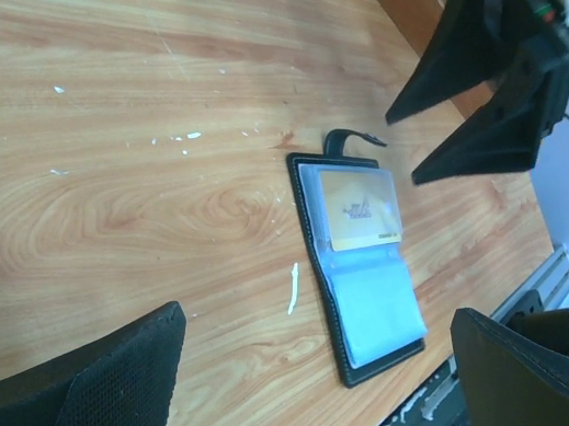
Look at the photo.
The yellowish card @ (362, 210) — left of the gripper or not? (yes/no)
no
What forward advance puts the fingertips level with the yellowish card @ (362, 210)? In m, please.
~0.161 metres
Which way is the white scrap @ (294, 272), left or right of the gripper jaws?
left
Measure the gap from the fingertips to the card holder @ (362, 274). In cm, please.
~18.3 centimetres
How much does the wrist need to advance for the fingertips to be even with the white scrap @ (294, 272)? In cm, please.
~10.0 centimetres
